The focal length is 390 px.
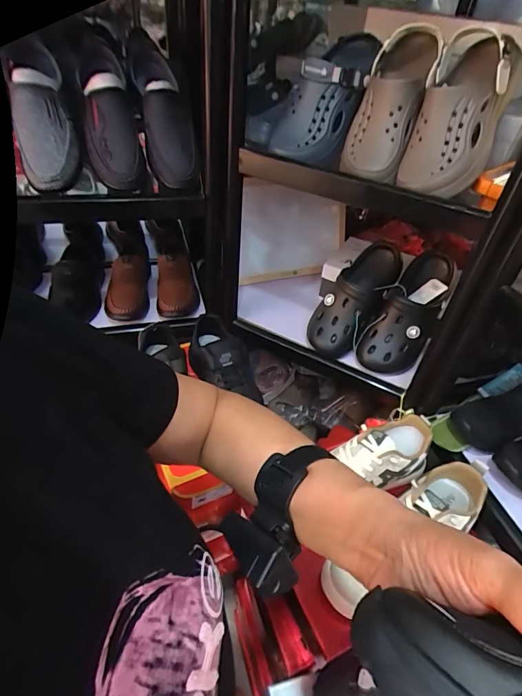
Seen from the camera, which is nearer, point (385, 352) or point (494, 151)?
point (494, 151)

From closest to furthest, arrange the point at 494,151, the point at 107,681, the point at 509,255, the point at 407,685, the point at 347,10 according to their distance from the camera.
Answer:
the point at 407,685, the point at 107,681, the point at 509,255, the point at 494,151, the point at 347,10

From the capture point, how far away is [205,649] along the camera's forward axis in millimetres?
224

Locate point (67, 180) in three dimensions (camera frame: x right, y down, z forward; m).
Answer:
(-0.315, -0.274, 0.639)

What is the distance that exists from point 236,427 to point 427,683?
0.212 metres

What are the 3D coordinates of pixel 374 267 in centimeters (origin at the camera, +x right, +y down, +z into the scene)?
(24.4, -17.3, 83.8)

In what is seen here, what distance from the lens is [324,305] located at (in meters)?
0.810

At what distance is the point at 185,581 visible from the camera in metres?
0.222

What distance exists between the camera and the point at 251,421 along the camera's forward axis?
337 millimetres

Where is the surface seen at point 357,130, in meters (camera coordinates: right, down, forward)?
(0.153, -0.343, 0.619)

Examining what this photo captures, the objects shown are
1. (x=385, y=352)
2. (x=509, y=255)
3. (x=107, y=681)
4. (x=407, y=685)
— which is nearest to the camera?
(x=407, y=685)

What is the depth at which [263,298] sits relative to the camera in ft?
3.135

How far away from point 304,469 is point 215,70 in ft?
1.939

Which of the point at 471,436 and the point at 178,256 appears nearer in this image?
the point at 471,436

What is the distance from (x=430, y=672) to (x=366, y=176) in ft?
2.019

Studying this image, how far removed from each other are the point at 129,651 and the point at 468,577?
168 millimetres

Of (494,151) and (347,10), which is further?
(347,10)

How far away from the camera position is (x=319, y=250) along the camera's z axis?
100.1cm

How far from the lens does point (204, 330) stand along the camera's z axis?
0.794 metres

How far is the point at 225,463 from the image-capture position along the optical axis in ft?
1.084

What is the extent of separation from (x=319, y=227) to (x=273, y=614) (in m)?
0.783

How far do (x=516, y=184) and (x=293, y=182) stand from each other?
312mm

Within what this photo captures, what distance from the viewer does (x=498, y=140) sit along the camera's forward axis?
0.598m
